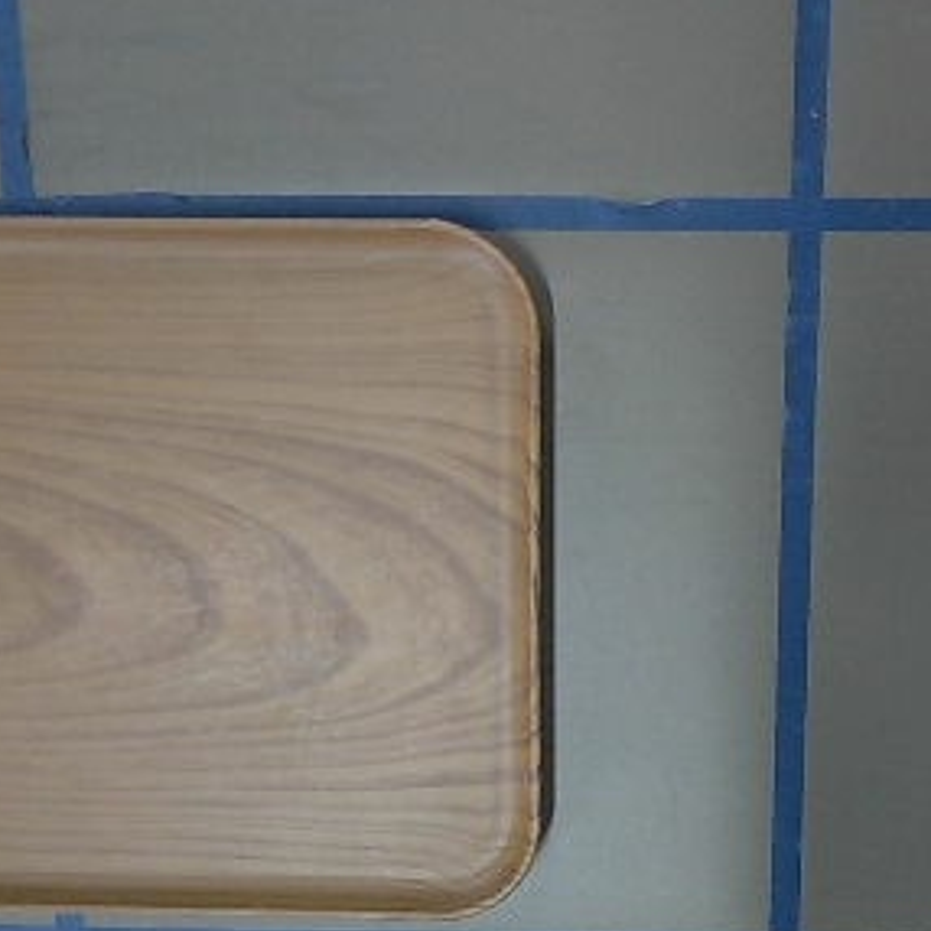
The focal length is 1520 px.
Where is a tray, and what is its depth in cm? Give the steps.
Position in the image: (50, 561)
Endpoints: (61, 222), (61, 903)
Size in pixels = 903 - 222 = 681 px
Physical size ≈ 22.1 cm
Depth = focal length · physical size / size in pixels = 1520 · 22.1 / 681 = 49.3 cm
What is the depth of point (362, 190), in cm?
46.2
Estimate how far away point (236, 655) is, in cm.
49.1
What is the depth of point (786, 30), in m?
0.450
